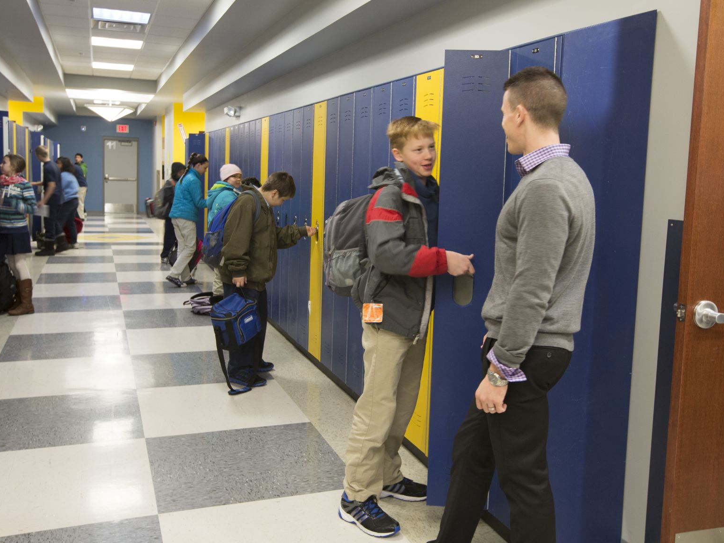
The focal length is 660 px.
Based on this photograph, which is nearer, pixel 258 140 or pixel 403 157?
pixel 403 157

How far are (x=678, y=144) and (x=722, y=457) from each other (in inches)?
36.9

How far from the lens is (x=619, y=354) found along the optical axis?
2137 mm

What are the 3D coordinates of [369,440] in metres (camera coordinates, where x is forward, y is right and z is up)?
(2.52, 0.03, -0.64)

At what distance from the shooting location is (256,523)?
2.56 meters

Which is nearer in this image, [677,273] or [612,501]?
[677,273]

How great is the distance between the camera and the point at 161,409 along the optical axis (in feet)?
12.5

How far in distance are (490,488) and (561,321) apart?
42.9 inches

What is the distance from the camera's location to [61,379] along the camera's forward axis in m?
4.30

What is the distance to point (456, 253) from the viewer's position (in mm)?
2309

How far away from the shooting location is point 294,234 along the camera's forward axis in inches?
169

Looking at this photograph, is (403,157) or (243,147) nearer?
(403,157)

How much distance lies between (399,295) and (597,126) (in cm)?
90

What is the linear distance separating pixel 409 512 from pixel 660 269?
1.39 m

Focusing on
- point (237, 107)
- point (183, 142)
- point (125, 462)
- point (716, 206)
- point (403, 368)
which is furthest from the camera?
point (183, 142)

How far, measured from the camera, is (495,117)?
2299 mm

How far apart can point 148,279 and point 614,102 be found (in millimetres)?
7103

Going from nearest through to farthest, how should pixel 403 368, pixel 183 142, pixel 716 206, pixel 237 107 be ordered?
pixel 716 206, pixel 403 368, pixel 237 107, pixel 183 142

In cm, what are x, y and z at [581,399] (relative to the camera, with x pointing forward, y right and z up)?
(216, 72, -42)

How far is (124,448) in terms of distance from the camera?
3248 millimetres

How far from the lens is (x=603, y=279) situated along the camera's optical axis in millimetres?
2118

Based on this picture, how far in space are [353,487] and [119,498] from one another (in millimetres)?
971

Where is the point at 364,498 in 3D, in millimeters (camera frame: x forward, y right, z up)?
(2573, 11, -880)
